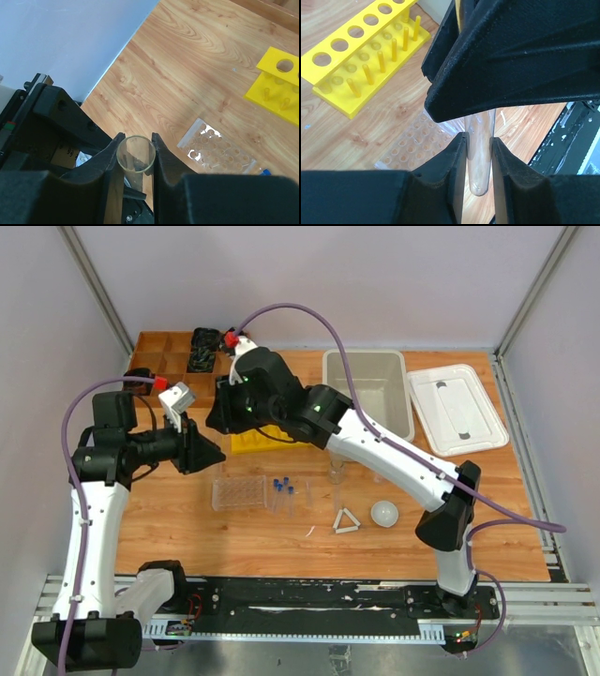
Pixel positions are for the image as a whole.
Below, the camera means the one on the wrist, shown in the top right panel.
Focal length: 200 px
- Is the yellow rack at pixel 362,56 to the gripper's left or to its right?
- Left for the yellow rack at pixel 362,56.
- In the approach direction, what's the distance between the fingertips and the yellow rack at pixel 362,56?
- The yellow rack at pixel 362,56: 23.5 cm.
